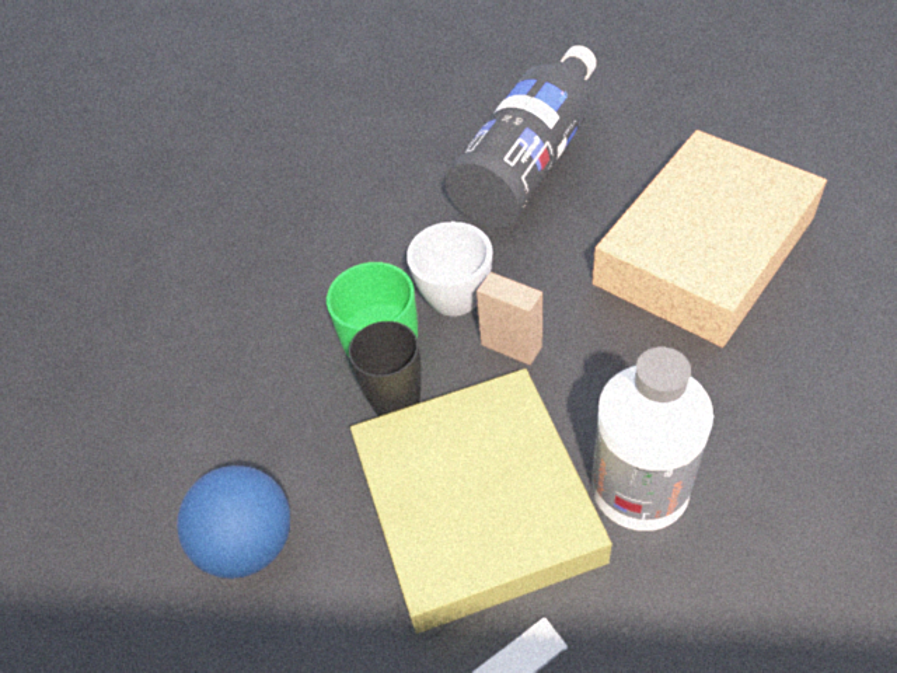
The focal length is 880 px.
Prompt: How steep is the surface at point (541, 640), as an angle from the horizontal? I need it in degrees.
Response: 0 degrees

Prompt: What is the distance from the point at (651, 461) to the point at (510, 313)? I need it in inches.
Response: 7 in

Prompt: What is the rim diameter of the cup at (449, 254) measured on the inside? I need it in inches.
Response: 2 in

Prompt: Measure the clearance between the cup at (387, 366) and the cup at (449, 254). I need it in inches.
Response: 2 in

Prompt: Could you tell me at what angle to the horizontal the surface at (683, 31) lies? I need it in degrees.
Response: 0 degrees

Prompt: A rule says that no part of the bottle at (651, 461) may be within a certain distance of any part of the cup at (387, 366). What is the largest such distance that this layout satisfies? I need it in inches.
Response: 5 in

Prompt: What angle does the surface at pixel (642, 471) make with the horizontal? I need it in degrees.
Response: 90 degrees

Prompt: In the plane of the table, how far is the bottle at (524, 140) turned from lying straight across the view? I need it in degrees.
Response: 61 degrees

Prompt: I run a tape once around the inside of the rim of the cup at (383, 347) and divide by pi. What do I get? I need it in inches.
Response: 2 in

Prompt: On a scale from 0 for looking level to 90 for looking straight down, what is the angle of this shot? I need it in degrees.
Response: 53 degrees

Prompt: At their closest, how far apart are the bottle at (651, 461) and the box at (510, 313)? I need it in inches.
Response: 4 in

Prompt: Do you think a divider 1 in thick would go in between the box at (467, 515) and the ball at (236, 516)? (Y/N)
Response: Y

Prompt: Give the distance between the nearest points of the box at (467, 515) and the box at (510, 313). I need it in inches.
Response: 1 in

